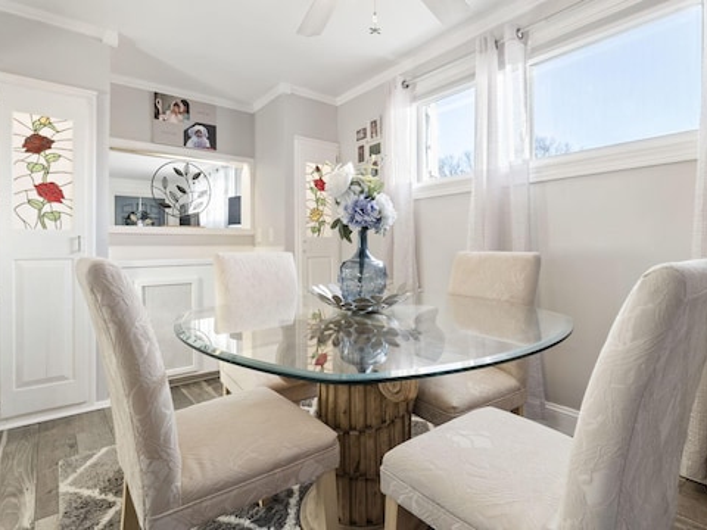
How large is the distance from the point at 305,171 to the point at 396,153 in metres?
0.91

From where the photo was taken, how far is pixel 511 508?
807 mm

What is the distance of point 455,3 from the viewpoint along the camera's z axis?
1700 millimetres

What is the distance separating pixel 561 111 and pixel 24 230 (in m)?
3.19

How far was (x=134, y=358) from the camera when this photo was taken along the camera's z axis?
2.79 ft

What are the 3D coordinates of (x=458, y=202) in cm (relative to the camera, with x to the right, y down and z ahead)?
(74, -44, 287)

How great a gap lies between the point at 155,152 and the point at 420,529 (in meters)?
3.36

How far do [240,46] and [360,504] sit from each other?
9.60 feet

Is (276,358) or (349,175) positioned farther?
(349,175)

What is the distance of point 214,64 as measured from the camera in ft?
10.3

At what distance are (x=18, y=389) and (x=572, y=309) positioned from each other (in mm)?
3181

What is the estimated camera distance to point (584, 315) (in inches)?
87.0

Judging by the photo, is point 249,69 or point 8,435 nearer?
point 8,435

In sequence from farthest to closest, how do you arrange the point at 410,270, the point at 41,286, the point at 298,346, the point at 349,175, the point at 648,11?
the point at 410,270 → the point at 41,286 → the point at 648,11 → the point at 349,175 → the point at 298,346

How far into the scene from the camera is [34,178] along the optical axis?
7.82 feet

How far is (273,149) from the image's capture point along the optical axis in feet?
12.1

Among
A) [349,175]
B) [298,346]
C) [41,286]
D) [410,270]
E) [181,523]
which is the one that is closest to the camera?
[181,523]

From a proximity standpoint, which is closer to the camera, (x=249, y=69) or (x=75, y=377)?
(x=75, y=377)

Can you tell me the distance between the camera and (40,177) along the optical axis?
2.40 meters

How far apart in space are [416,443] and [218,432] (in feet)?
1.75

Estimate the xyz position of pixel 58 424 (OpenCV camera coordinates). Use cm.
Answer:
(-173, 93, 235)

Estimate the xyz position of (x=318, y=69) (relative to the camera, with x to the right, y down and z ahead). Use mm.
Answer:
(-281, -1572, 3273)

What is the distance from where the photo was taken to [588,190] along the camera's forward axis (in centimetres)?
219
